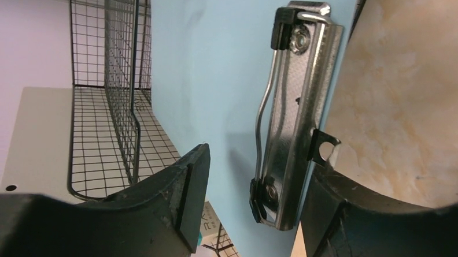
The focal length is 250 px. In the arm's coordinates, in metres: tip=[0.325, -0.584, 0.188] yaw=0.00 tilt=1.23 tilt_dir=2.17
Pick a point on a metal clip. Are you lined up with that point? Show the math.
Metal clip: at (295, 114)
Going straight down, the gripper lands at: (249, 152)
Gap right in the picture: about 0.051 m
Gap up in the picture: about 0.021 m
Picture right, in the arm's axes = (cos(yaw), sin(yaw)) = (cos(0.00), sin(0.00)) = (1.000, 0.000)
Picture up, in the arm's axes = (-sin(yaw), cos(yaw)) = (0.000, 1.000)
Move = gap right * picture right + gap up * picture up = 0.051 * (1.000, 0.000) + 0.021 * (0.000, 1.000) = (0.051, 0.021) m
New position = tip + move = (0.325, -0.584) + (0.051, 0.021) = (0.376, -0.563) m
Length of the move = sqrt(0.051^2 + 0.021^2) = 0.055 m
Lined up (within 0.02 m)? 0.055 >= 0.02, so no
